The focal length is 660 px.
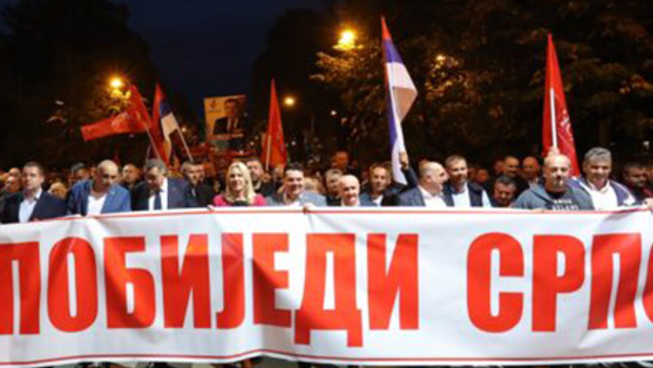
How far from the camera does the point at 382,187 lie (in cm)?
730

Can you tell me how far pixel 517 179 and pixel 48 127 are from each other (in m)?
31.9

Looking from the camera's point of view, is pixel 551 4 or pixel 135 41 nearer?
pixel 551 4

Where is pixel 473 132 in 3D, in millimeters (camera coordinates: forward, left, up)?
(18134, -3835, 1379)

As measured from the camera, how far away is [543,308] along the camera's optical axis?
560cm

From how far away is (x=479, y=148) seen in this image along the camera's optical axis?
22180 millimetres

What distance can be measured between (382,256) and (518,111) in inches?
542

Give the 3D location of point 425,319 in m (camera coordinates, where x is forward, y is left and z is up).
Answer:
(5.48, -0.77, -1.07)

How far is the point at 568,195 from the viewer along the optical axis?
20.1 ft

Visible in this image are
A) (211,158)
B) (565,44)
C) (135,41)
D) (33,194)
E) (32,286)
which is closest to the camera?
(32,286)

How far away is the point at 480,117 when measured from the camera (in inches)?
698

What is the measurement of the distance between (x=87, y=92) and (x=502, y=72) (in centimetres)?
2507

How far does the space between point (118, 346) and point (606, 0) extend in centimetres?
1284

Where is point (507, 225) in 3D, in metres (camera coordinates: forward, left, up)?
(5.62, -1.45, -0.33)

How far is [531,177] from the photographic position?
9.87 m

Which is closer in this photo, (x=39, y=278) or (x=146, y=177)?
(x=39, y=278)

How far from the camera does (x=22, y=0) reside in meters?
50.7

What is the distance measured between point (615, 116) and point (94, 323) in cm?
1327

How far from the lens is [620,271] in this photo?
569 cm

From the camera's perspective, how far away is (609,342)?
18.5ft

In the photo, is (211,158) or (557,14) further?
(211,158)

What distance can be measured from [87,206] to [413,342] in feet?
12.1

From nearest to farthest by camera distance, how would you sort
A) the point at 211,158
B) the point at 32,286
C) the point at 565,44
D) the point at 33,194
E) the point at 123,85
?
the point at 32,286, the point at 33,194, the point at 565,44, the point at 211,158, the point at 123,85
